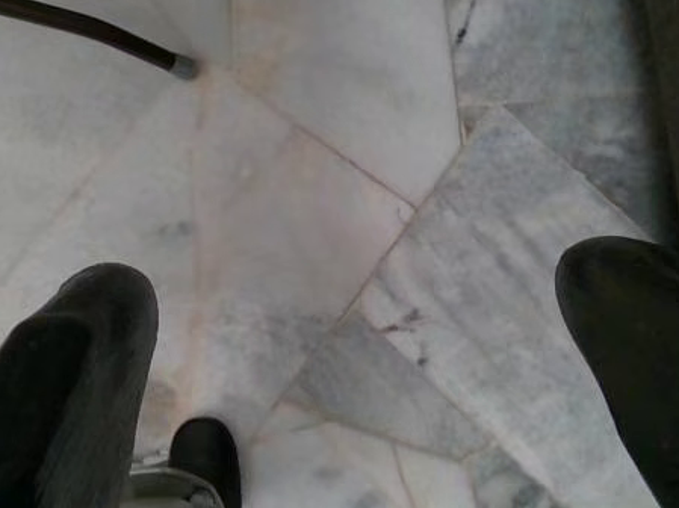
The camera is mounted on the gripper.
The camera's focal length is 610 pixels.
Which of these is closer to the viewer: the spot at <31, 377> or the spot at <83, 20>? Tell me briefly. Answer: It looks like the spot at <31, 377> is nearer.
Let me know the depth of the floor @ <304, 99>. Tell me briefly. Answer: I'd estimate 27.1 inches.
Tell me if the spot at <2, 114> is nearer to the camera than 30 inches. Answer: Yes
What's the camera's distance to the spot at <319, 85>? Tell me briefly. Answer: 27.3 inches from the camera.
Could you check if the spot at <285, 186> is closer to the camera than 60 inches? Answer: Yes
